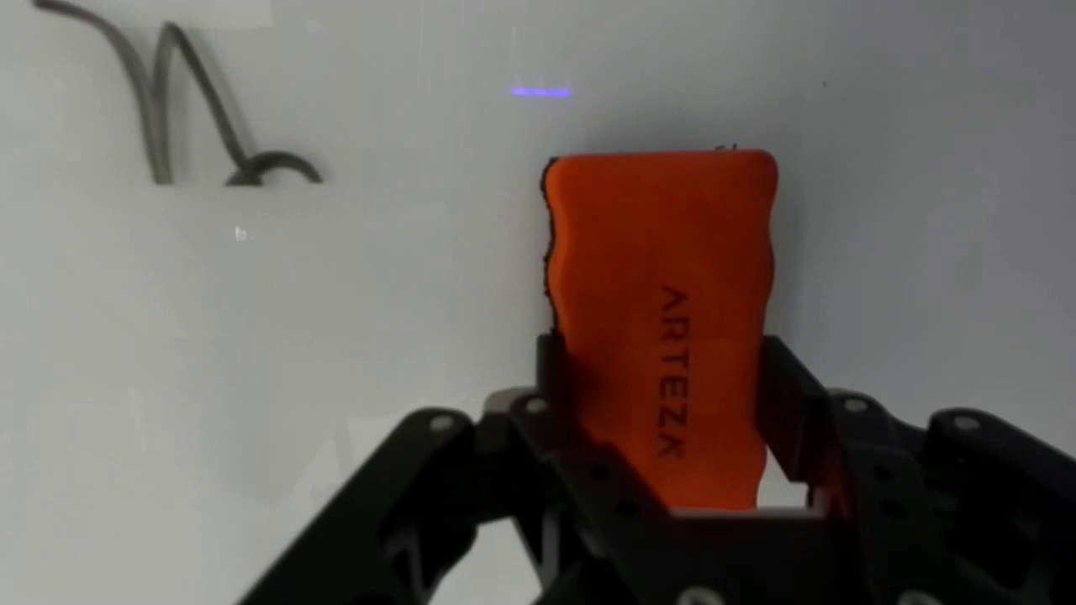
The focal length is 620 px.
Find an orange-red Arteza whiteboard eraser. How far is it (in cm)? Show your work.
Location: (659, 263)
Edge pixels: (556, 329), (762, 329)
Size in pixels = 762 - 556 = 206 px
Physical size ≈ 5.1 cm
Distance from the camera = focal length * physical size / size in pixels = 620 * 5.1 / 206 = 15.3 cm
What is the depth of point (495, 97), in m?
0.149
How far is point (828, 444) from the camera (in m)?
0.111
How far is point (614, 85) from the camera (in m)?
0.161
